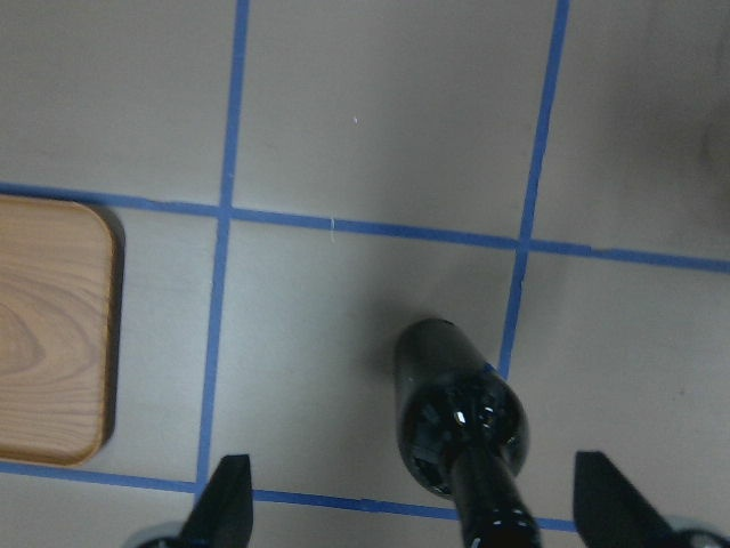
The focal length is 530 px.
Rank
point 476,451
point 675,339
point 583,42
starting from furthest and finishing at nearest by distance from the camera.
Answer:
1. point 675,339
2. point 583,42
3. point 476,451

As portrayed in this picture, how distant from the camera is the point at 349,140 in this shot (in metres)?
0.418

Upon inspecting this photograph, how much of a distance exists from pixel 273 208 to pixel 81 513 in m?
0.317

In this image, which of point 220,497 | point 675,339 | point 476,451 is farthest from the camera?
point 675,339

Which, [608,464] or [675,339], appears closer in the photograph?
[608,464]

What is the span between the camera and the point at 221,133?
0.417m

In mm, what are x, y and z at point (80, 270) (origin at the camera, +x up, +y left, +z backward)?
(3, 237, -431)

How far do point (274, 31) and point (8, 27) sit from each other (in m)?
0.207

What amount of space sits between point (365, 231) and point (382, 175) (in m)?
0.047

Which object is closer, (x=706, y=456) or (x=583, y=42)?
(x=583, y=42)

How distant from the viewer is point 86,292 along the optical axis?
433mm

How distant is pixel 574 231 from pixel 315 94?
0.234 metres

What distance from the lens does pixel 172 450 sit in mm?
453

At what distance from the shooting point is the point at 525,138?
1.368ft

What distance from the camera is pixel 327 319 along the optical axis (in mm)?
437

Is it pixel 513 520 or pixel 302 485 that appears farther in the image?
pixel 302 485

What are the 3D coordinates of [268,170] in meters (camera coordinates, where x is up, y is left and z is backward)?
(0.082, 0.081, -0.421)

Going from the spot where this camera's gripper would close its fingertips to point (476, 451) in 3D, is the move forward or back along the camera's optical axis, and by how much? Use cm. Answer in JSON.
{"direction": "forward", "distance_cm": 9.1}

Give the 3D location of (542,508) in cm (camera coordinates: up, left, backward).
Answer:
(-20.5, -15.0, -45.8)

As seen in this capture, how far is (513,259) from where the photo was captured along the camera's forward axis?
430 mm

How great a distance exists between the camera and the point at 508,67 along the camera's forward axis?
0.410 meters

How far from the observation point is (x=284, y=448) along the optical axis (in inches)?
17.81

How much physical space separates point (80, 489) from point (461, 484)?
1.249 feet

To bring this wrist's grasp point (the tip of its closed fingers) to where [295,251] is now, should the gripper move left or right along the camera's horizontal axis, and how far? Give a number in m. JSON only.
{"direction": "left", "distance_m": 0.072}

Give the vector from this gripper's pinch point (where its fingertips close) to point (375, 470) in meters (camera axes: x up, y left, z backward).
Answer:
(-0.112, 0.007, -0.294)

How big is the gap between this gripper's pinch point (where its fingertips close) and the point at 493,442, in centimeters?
11.8

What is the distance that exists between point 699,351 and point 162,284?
0.449 meters
